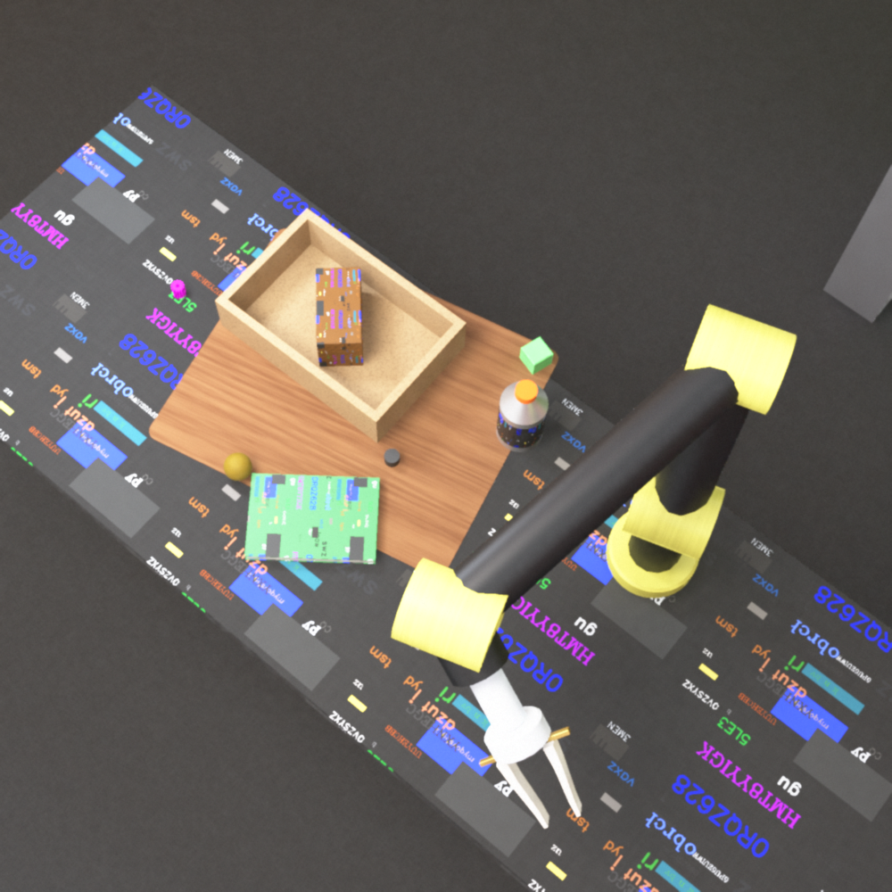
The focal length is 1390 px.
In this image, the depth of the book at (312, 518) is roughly 1.93 meters.
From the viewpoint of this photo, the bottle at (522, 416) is 1.90 meters away.
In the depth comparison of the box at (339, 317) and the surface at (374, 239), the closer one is the box at (339, 317).
